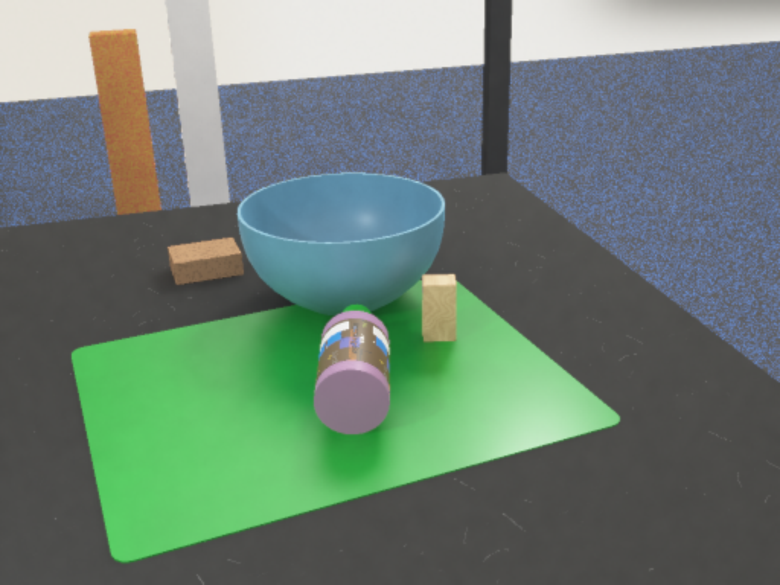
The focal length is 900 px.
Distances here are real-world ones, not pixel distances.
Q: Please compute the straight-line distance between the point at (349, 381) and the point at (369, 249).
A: 0.172m
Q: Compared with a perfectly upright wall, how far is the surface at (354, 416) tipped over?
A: 0°
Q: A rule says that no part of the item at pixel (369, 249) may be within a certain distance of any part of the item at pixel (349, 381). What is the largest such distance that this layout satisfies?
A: 0.018m
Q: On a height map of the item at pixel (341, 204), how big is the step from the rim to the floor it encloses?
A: 0.101m
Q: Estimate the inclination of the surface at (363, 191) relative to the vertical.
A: 5°
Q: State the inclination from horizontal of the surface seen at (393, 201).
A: 81°
